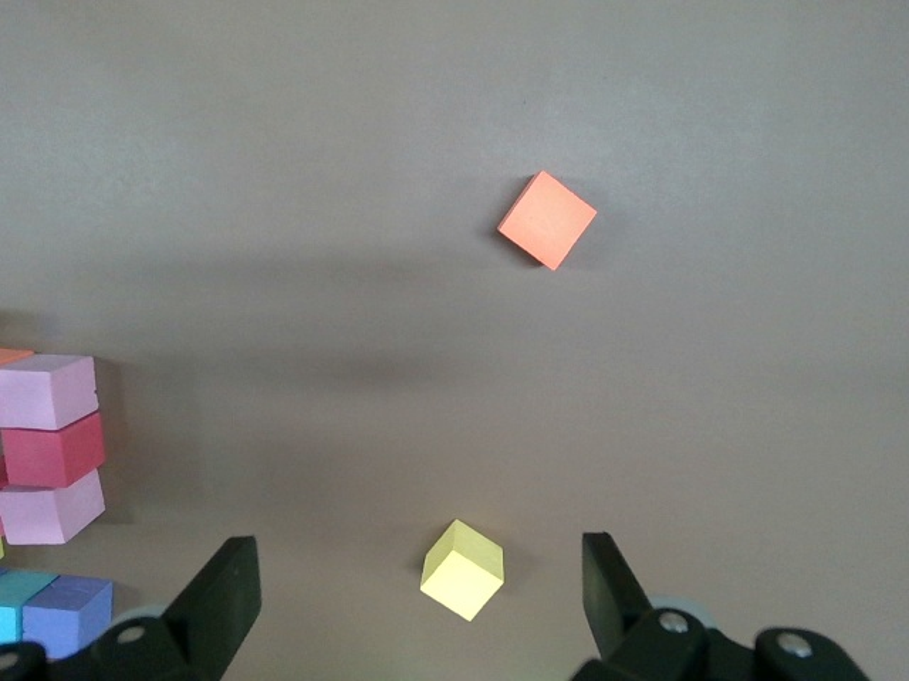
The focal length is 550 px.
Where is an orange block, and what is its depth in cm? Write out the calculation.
Position in the image: (547, 219)
Edge pixels: (525, 249), (569, 189)
Size in the image = √((569 − 525)² + (249 − 189)²) = 74 px
True size ≈ 6.1 cm
Distance = focal length × true size ÷ size in the image = 550 × 6.1 ÷ 74 = 45.3 cm
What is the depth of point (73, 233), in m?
0.545
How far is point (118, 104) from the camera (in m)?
0.514
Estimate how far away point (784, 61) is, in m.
0.480
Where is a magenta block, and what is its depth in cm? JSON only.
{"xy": [46, 389], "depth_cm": 51.8}
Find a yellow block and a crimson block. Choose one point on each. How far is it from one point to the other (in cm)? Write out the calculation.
Yellow block: at (462, 568), depth ≈ 54.9 cm
Crimson block: at (43, 457), depth ≈ 53.4 cm
Difference across the image ≈ 42.7 cm
Depth difference = 54.9 − 53.4 = 1.5 cm
Straight-line distance = √(difference across the image² + depth difference²) = √(42.7² + 1.5²) = 42.7 cm
